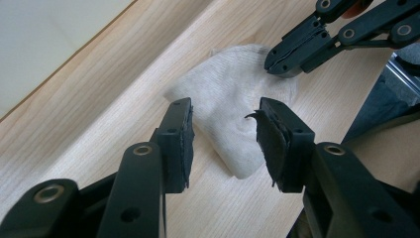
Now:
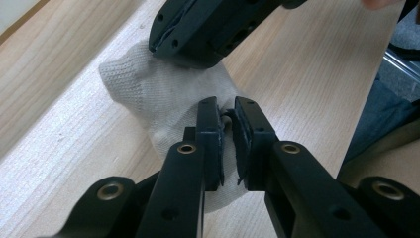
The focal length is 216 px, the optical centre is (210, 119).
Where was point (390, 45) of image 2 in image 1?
[398, 58]
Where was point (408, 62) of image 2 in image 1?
[413, 77]
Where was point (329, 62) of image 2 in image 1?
[349, 57]
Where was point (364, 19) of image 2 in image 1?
hidden
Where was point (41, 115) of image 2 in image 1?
[148, 65]
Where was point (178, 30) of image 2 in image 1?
moved
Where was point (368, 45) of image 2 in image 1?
[381, 47]
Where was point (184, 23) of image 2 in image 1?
moved
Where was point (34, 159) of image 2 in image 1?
[143, 93]
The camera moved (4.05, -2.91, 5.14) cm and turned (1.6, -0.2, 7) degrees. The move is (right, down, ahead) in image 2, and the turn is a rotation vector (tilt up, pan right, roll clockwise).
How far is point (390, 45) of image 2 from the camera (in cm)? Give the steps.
Match in image 1: (398, 58)
Lens distortion: small
With the camera's turn undone = (398, 58) rotated by (-1.6, 0.2, -7) degrees = (389, 42)
Parallax in y = 42 - 45 = -3 px, too small to triangulate
Estimated depth ~ 94.4 cm
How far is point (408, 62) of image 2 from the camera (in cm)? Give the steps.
Match in image 1: (413, 77)
Lens distortion: small
With the camera's turn undone = (413, 77) rotated by (-1.6, 0.2, -7) degrees = (407, 59)
Parallax in y = 59 - 62 = -3 px, too small to triangulate
Estimated depth ~ 94.1 cm
